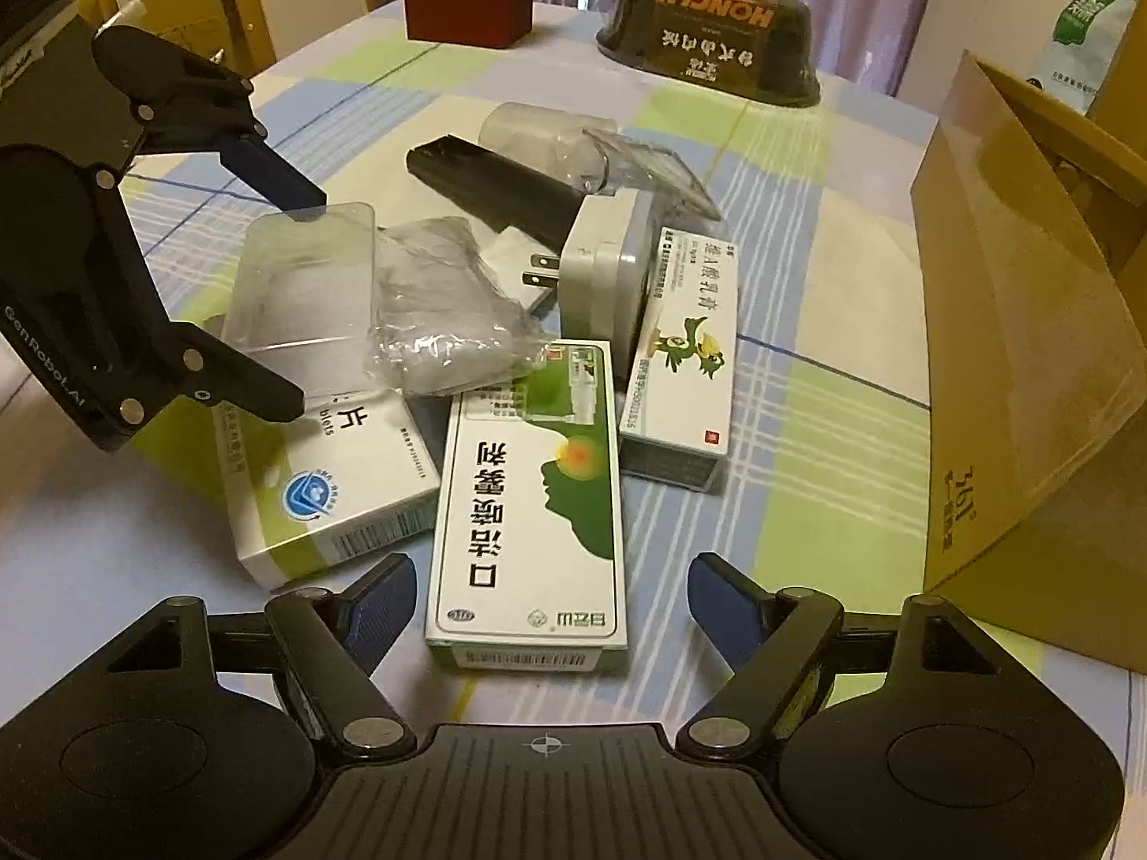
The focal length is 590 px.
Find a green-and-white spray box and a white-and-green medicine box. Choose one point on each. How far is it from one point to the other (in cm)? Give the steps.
Green-and-white spray box: pixel (527, 498), depth ~ 17.4 cm
White-and-green medicine box: pixel (327, 479), depth ~ 18.0 cm
Offset in the image plane ~ 6.5 cm
Depth offset = 18.0 - 17.4 = 0.6 cm
Straight-line distance = sqrt(offset in the image plane**2 + depth offset**2) = sqrt(6.5**2 + 0.6**2) = 6.5 cm
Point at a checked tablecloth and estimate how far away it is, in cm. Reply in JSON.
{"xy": [807, 444], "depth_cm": 22.6}
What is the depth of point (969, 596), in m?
0.170
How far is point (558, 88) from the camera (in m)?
0.408
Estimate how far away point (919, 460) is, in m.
0.224
